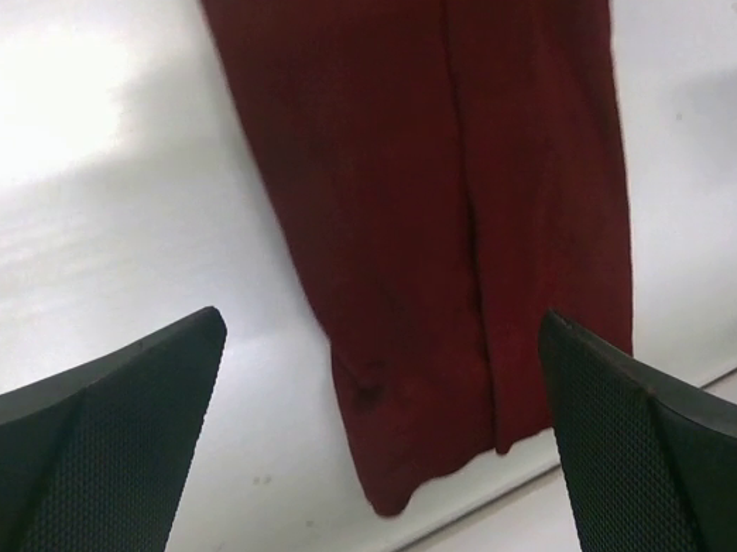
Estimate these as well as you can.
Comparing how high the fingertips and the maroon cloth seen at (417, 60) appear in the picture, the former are lower.
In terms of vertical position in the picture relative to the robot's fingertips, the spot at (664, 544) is further down.
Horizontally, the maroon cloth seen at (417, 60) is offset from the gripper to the right.
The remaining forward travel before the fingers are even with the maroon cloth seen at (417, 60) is 6 inches.
